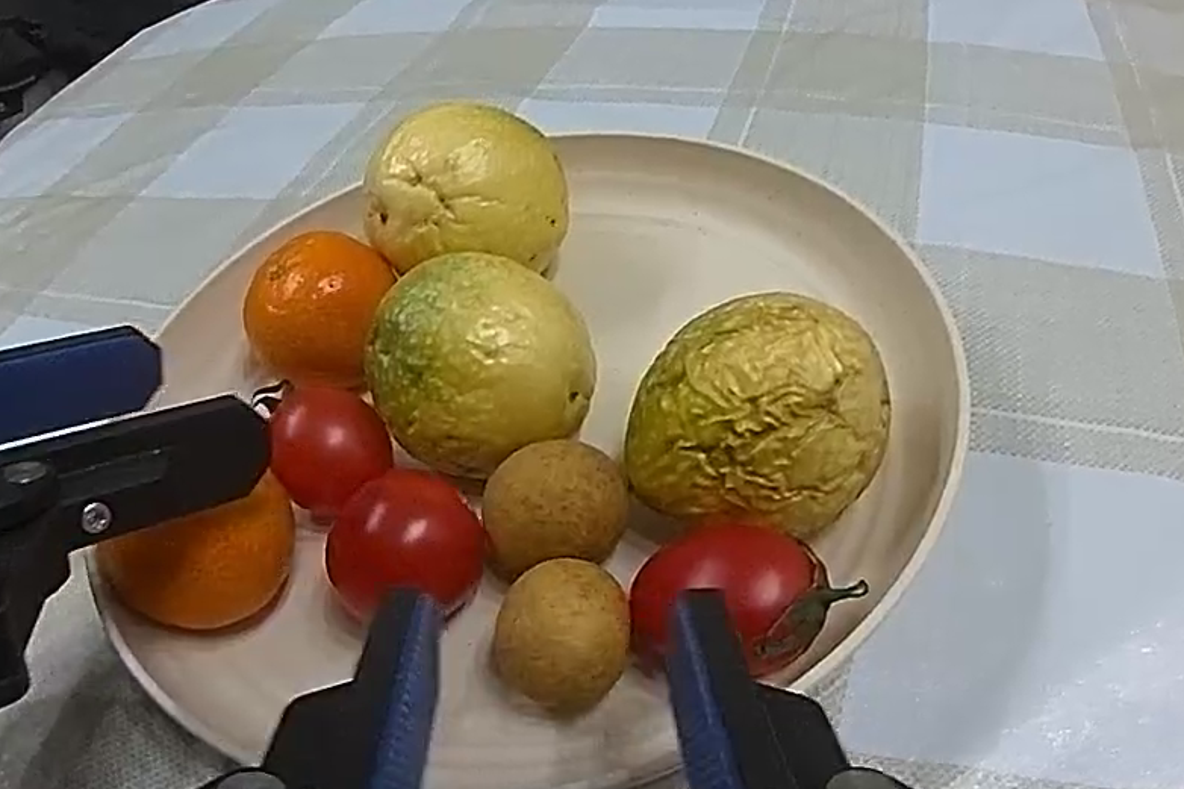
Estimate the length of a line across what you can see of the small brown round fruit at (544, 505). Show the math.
Real size ~ 2.7 cm
Edges: (483, 517), (626, 491)
Size in the image = sqrt((626 - 483)**2 + (517 - 491)**2) = 145 px
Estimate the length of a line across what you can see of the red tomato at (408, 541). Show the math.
Real size ~ 3.0 cm
Edges: (325, 549), (484, 535)
Size in the image = sqrt((484 - 325)**2 + (549 - 535)**2) = 160 px
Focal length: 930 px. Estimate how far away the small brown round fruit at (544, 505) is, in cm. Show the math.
Distance from the camera = focal length * real size / size in the image = 930 * 2.7 / 145 = 17.3 cm
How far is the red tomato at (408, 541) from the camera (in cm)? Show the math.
Distance from the camera = focal length * real size / size in the image = 930 * 3.0 / 160 = 17.4 cm
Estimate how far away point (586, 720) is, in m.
0.158
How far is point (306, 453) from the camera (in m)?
0.189
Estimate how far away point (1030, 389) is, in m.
0.201
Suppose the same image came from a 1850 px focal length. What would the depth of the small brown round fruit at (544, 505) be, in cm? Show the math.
Distance from the camera = focal length * real size / size in the image = 1850 * 2.7 / 145 = 34.4 cm
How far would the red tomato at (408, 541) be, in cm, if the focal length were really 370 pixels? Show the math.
Distance from the camera = focal length * real size / size in the image = 370 * 3.0 / 160 = 6.9 cm
